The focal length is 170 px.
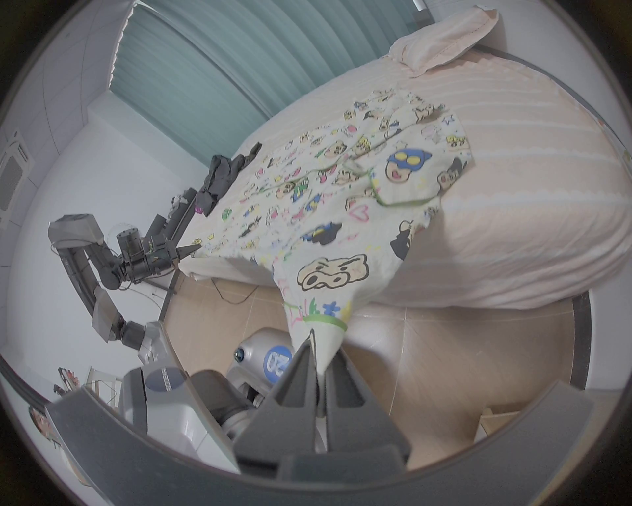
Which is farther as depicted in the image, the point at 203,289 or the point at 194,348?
the point at 203,289

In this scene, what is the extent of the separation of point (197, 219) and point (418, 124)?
1.18 metres

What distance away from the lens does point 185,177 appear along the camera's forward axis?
7.169 feet

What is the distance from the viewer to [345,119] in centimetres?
37.2

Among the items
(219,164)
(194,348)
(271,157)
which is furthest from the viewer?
(194,348)

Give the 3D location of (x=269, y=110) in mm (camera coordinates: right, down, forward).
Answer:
(-498, -1532, 1456)

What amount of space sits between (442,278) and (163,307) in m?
3.22

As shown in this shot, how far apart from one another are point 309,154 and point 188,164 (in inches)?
116.23

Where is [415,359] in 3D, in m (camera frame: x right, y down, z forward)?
(0.298, 0.316, 0.411)

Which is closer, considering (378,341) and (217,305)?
(378,341)

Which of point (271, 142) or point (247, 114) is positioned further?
point (247, 114)

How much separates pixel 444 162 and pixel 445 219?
2.61 inches

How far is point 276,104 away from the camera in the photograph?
1.39m

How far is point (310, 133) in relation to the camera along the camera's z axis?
1.474 ft

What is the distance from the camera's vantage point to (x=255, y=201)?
43.0 cm

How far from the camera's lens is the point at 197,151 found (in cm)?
207.5

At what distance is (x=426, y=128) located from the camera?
21.3cm

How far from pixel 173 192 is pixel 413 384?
3.37 m

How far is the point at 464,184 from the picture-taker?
15.2 cm

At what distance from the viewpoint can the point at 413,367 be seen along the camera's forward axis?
403 mm

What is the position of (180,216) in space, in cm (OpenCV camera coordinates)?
(-202.7, -54.7, 211.3)

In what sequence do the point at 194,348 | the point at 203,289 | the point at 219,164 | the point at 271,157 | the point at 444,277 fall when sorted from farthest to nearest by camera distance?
the point at 203,289
the point at 194,348
the point at 219,164
the point at 271,157
the point at 444,277

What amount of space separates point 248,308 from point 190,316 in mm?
1024
